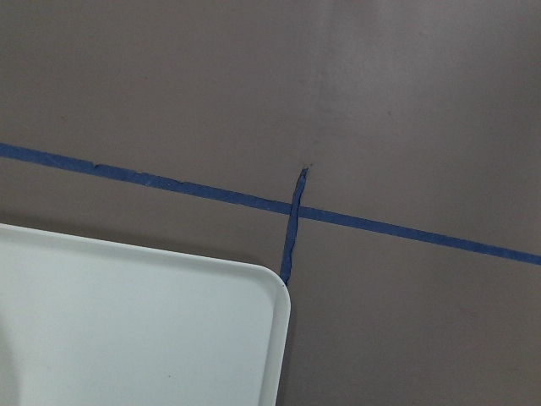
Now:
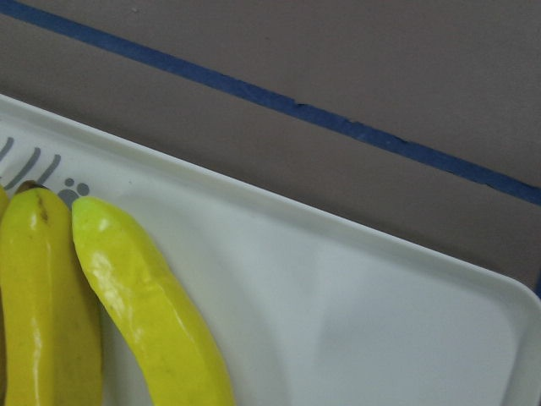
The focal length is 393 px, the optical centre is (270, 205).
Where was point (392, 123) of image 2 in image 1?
[170, 170]
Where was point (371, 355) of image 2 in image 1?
[175, 334]
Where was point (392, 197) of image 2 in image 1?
[177, 223]
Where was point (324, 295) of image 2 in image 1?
[135, 301]
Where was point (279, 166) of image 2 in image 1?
[87, 214]
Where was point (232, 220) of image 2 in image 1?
[56, 261]
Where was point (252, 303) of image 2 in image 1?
[81, 318]
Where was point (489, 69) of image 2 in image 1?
[233, 123]
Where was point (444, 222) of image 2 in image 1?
[215, 234]
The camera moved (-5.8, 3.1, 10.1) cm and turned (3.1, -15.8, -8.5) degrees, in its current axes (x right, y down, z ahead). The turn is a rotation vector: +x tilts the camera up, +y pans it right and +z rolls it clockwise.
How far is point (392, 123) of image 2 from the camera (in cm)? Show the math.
Same point in image 1: (170, 170)
Lens distortion: small
Corrected for the turn = (170, 170) rotated by (-3.1, 15.8, 8.5) degrees = (285, 186)
Parallax in x = 285 − 392 = -107 px
Pixels from centre = 285 − 270 = 15 px
Depth = (focal length × move right − pixels from centre × move ahead) / parallax = (393 × (-5.8) − 15 × 10.1) / (-107) = (-2279.4 − 151.5) / (-107) = -2430.9 / (-107) = 22.7 cm
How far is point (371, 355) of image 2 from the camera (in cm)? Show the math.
Same point in image 1: (175, 334)
Lens distortion: small
Corrected for the turn = (175, 334) rotated by (-3.1, 15.8, 8.5) degrees = (265, 346)
Parallax in x = 265 − 371 = -106 px
Pixels from centre = 265 − 270 = -5 px
Depth = (focal length × move right − pixels from centre × move ahead) / parallax = (393 × (-5.8) − (-5) × 10.1) / (-106) = (-2279.4 − (-50.5)) / (-106) = -2228.9 / (-106) = 21.0 cm
